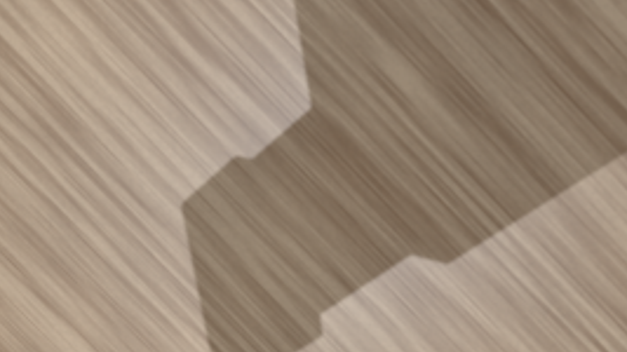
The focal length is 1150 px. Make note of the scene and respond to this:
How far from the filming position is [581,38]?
0.142 m

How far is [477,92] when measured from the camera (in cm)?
15.0

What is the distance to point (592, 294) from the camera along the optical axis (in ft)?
0.501

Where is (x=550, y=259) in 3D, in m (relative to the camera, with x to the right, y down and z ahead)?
(0.032, 0.011, 0.154)

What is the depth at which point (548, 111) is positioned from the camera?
14.7 centimetres

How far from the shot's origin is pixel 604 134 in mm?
145

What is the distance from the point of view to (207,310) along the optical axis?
0.179 metres

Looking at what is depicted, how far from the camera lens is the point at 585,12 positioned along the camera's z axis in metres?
0.141

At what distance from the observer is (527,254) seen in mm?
155

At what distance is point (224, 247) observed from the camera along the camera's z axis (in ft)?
0.569
